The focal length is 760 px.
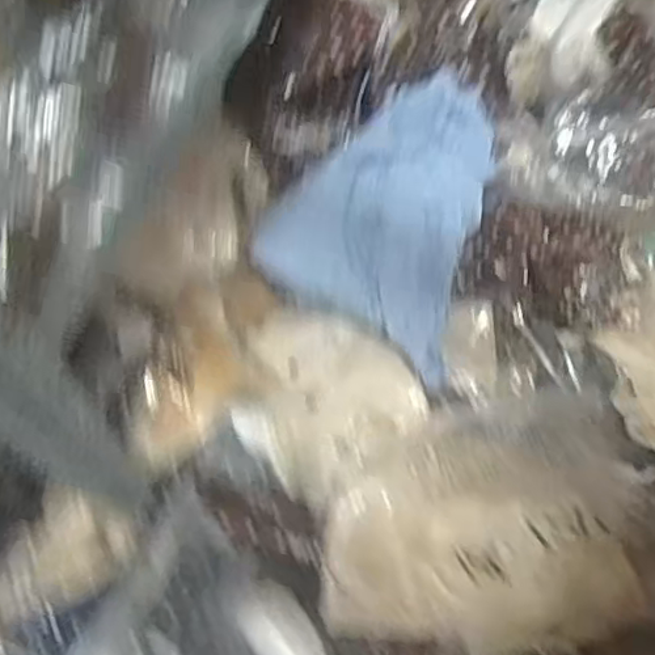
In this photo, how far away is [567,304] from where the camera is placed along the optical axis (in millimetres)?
947

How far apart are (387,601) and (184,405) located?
1.049 feet

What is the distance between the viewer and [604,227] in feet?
3.39

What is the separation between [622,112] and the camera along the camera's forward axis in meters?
1.05

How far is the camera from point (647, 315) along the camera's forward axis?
97.8cm

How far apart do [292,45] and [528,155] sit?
1.239ft

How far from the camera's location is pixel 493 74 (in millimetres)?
1036

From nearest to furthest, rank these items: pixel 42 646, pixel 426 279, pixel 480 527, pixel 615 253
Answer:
pixel 42 646
pixel 480 527
pixel 426 279
pixel 615 253

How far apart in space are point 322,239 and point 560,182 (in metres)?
0.40

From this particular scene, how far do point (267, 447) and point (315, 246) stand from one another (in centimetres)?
24.4

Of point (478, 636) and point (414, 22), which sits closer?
point (478, 636)

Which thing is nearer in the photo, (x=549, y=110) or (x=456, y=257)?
(x=456, y=257)

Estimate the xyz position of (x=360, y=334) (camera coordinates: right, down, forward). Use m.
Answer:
(0.043, 0.009, 0.969)

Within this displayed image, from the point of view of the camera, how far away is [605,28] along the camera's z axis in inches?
39.98

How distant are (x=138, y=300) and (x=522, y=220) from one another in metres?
0.51

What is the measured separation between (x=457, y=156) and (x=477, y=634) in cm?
59.2

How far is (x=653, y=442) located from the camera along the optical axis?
3.250 feet

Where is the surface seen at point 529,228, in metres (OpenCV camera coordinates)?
(0.271, -0.133, 1.005)

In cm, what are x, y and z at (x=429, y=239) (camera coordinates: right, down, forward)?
(12.8, -11.1, 94.9)

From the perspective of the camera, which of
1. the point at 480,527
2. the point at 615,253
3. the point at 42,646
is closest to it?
the point at 42,646

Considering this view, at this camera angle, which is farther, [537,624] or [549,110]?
[549,110]

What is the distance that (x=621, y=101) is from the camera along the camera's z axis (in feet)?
3.40

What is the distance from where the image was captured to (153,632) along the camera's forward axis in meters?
0.77
